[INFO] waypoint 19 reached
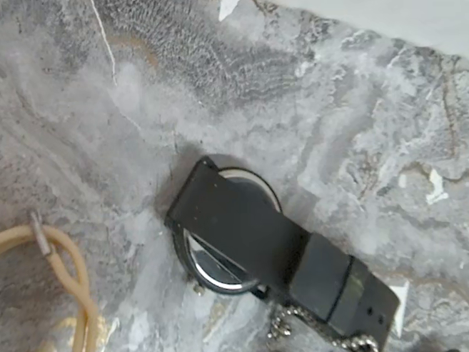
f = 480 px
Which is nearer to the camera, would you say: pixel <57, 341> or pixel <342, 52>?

pixel <57, 341>

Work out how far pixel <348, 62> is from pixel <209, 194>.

8.4 centimetres

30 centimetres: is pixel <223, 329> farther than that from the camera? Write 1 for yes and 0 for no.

0

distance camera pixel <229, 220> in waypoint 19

15.7 centimetres

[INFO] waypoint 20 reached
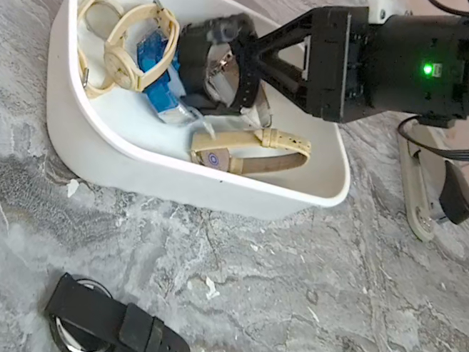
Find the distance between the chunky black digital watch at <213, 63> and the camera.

34.4 centimetres

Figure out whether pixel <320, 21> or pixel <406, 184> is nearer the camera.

pixel <320, 21>

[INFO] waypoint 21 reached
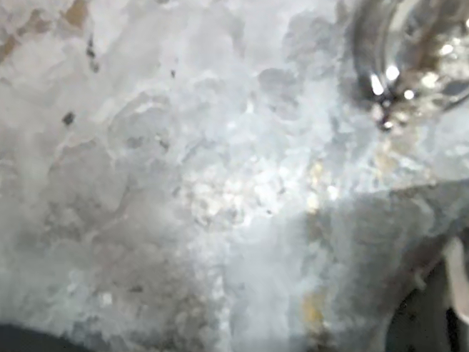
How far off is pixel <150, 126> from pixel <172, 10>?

1.9 centimetres

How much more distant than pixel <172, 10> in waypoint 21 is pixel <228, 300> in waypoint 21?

2.5 centimetres

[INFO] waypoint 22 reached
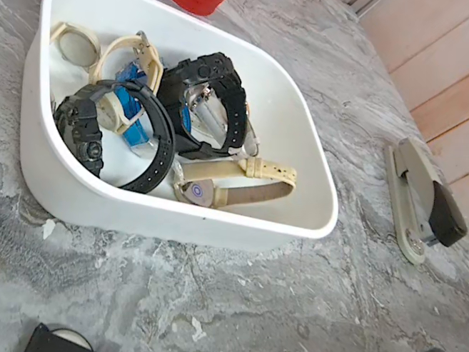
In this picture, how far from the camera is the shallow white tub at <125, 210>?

26.7 centimetres

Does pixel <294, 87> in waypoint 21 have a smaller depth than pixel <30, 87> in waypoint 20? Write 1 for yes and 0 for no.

1

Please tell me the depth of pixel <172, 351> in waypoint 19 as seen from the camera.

16.5 centimetres

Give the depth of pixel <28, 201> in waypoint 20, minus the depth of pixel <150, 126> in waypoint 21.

18.8 centimetres

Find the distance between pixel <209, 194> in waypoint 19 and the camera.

15.7 centimetres

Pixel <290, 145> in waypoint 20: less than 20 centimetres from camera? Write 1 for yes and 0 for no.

0

